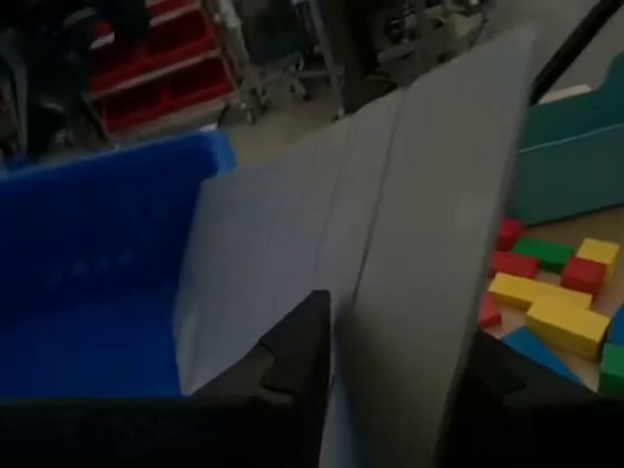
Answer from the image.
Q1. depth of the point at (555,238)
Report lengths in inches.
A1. About 18.9 in

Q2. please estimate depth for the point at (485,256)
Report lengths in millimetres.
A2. About 70 mm

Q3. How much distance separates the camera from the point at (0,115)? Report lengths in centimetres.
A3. About 309.8 cm

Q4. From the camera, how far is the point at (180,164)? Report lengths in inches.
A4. About 20.1 in

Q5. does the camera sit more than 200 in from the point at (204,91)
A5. Nope

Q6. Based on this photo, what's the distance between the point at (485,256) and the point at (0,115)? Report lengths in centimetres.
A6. About 388.6 cm

